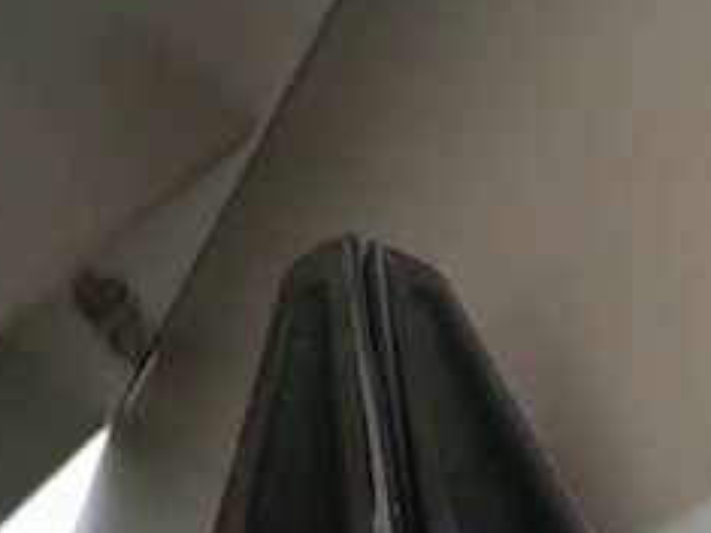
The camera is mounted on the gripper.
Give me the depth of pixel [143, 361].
I'd say 63.3cm.
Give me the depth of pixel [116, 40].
I'd say 51.5cm.
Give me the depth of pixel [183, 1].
I'd say 49.8cm.
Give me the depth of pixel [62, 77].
I'd say 48.0cm.
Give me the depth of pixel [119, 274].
I'd say 59.6cm.
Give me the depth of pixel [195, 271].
I'd say 57.9cm.
